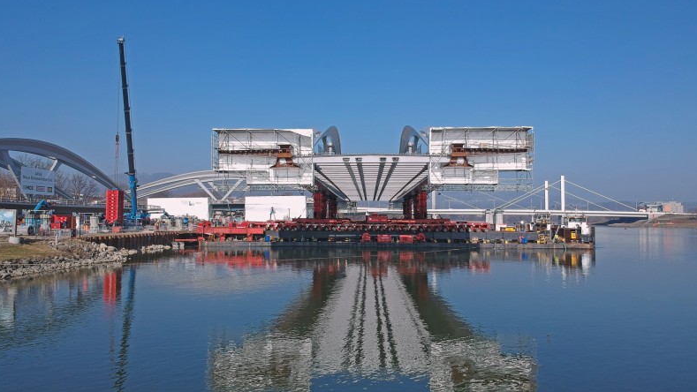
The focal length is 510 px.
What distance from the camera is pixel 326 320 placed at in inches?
845

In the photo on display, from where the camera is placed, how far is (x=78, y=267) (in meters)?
39.0

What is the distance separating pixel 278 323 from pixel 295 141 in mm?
18736

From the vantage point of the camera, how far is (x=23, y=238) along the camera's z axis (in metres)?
43.5

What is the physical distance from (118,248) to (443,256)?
3325 centimetres

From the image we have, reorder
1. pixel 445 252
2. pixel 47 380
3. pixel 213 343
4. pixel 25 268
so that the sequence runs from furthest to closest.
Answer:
pixel 445 252
pixel 25 268
pixel 213 343
pixel 47 380

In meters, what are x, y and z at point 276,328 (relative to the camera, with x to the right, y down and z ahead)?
(-2.80, 5.21, 20.03)

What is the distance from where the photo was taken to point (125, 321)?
21.7 metres

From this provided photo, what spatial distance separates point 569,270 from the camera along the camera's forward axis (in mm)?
40765

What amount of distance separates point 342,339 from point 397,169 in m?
29.8

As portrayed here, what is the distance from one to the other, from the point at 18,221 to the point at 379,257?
41.0 m

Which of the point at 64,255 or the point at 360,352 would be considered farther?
the point at 64,255

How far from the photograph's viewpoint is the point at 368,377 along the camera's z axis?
14374 millimetres

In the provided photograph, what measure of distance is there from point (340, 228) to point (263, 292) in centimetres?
2949

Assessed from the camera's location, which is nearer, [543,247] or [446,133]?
[446,133]

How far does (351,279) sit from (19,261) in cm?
2313

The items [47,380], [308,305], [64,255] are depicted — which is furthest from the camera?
[64,255]

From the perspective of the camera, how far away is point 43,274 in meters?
34.8

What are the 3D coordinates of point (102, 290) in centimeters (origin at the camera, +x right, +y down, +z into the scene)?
(-1409, 545, 2936)

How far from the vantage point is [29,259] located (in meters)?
36.7

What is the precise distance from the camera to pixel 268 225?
61728mm

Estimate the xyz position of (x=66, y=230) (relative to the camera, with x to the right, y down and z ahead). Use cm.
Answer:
(-2759, 342, 5009)

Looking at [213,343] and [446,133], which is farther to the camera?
[446,133]
